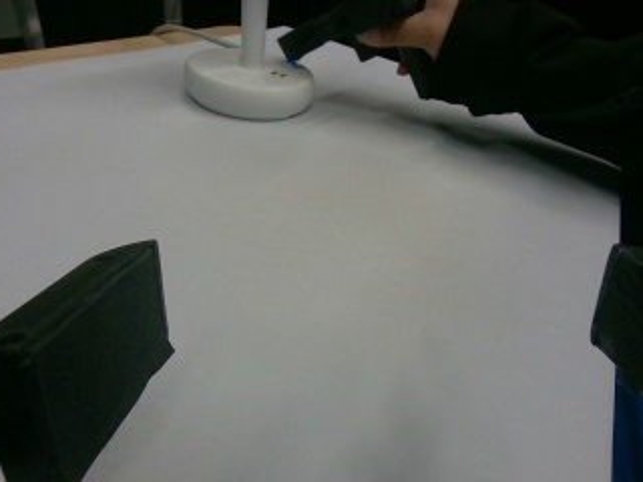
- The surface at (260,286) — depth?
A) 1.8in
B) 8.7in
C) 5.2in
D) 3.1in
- B) 8.7in
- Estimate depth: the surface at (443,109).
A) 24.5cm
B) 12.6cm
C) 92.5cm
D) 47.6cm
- D) 47.6cm
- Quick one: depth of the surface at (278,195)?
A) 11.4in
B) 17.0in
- A) 11.4in
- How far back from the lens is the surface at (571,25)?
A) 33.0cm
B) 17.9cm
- A) 33.0cm
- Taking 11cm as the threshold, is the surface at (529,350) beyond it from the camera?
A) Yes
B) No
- A) Yes
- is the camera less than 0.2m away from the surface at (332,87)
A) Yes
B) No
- B) No
